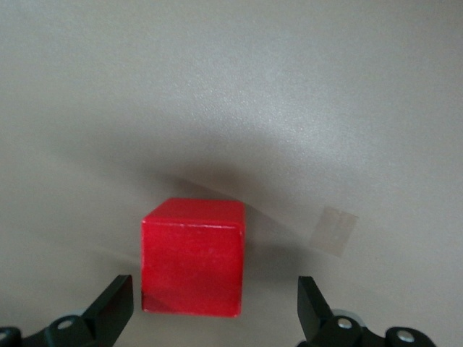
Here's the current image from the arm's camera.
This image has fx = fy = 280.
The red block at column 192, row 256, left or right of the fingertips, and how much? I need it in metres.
0.009 m left
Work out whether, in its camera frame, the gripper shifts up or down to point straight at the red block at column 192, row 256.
up
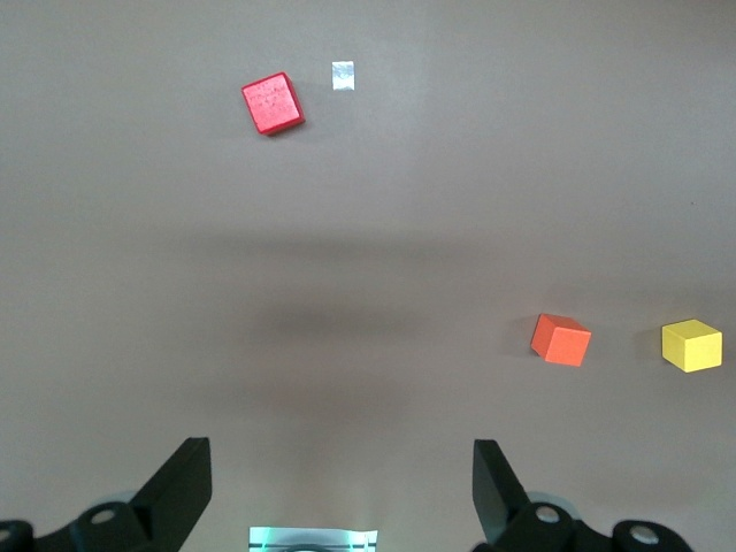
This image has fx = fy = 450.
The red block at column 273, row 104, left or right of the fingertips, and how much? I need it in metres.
0.093 m left
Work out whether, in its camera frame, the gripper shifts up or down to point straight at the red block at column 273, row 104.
up
